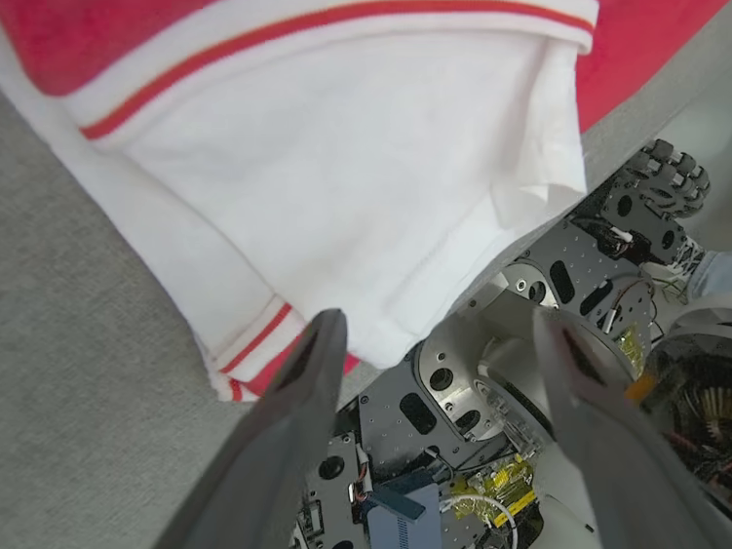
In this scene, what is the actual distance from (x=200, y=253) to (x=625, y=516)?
14.2 centimetres

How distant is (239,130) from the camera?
148 mm

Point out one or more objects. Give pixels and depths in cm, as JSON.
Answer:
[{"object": "white panel", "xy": [335, 170], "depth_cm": 16.6}]

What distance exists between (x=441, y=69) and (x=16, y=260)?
5.58 inches

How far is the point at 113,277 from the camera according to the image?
16.0cm

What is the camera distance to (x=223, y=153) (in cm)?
14.9

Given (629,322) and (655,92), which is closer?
(655,92)

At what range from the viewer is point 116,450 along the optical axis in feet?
0.593

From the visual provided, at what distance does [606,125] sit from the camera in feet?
0.766

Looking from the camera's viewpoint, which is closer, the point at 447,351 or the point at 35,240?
the point at 35,240

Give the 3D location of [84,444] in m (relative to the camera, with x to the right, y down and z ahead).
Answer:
(-0.094, 0.058, 0.174)

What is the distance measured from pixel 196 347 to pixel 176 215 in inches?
1.97

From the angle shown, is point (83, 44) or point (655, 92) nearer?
point (83, 44)

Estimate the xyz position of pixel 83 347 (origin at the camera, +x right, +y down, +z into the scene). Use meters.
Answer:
(-0.088, 0.023, 0.164)

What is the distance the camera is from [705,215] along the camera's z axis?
757mm

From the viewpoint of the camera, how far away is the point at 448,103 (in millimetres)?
171

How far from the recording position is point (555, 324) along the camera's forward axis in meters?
0.092

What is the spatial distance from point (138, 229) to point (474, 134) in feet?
0.389
